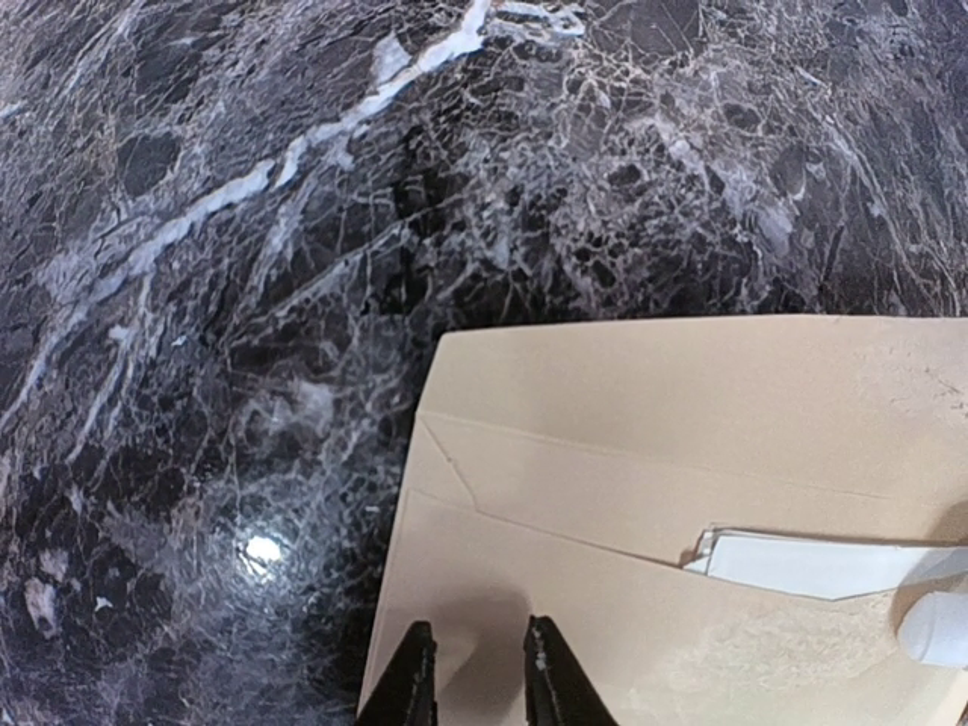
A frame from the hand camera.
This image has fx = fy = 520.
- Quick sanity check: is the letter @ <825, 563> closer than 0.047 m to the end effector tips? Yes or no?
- no
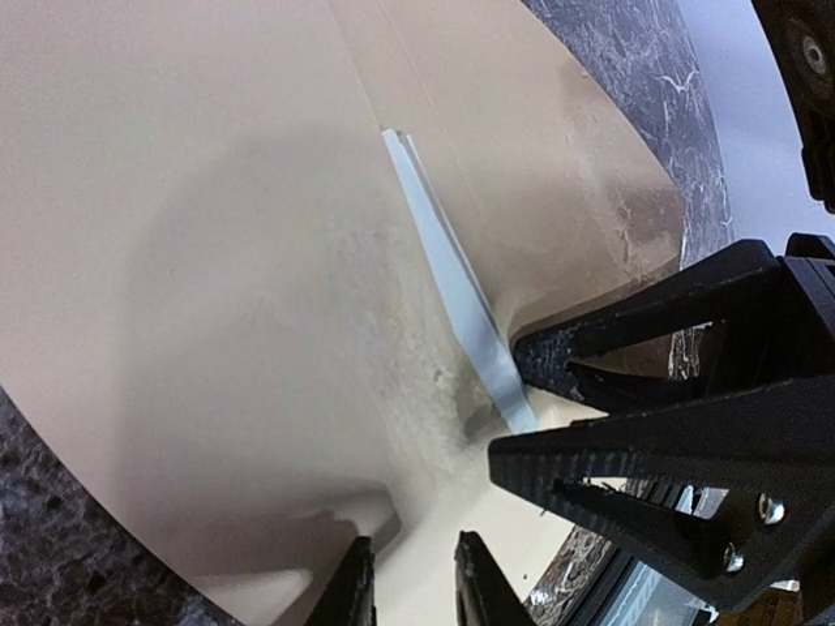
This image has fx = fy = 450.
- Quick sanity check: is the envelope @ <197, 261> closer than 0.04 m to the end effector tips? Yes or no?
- no
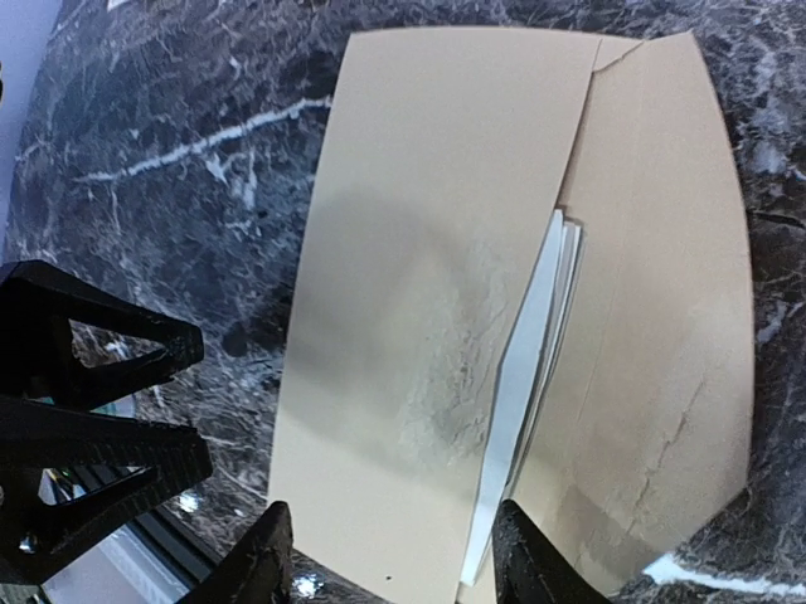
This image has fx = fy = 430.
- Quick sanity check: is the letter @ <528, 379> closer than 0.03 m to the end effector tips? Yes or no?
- no
